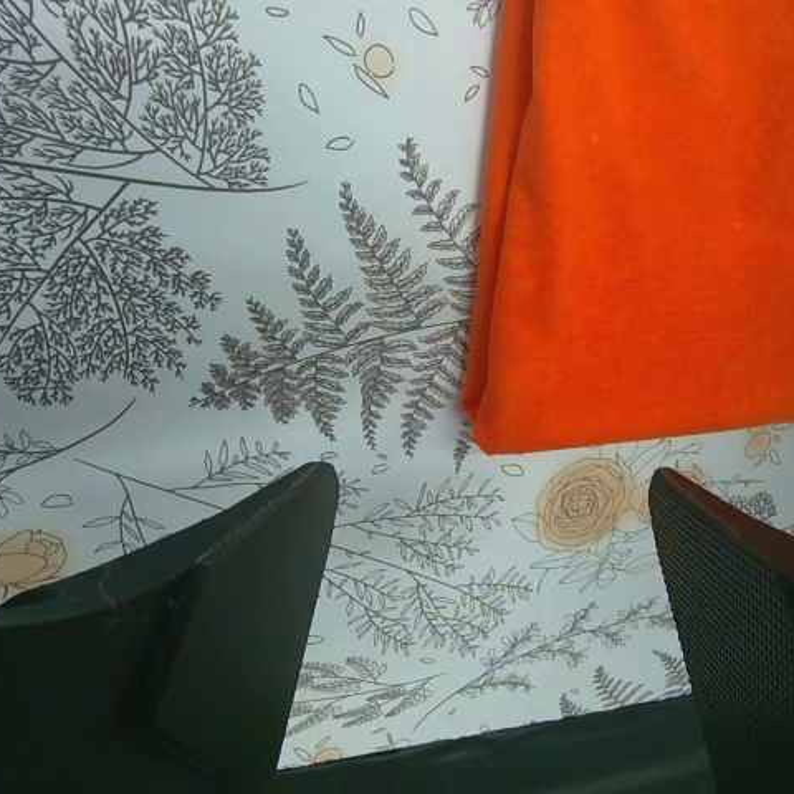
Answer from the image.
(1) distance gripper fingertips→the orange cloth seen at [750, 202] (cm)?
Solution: Close to 11.8 centimeters.
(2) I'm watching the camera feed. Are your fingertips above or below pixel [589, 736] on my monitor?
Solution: The fingertips appear above pixel [589, 736] in the picture.
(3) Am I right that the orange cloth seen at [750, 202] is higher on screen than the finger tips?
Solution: Yes.
